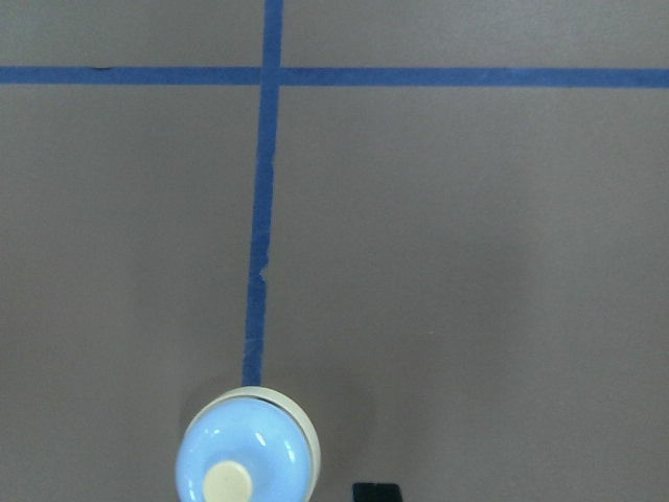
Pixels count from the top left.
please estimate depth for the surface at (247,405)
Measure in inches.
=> 8.1 in
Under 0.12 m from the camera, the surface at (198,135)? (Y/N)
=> N
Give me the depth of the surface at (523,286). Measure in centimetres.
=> 22.3 cm
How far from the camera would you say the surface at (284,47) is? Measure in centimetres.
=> 24.3 cm
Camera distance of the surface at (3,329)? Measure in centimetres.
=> 24.9 cm
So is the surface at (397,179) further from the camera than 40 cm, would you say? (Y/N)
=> N
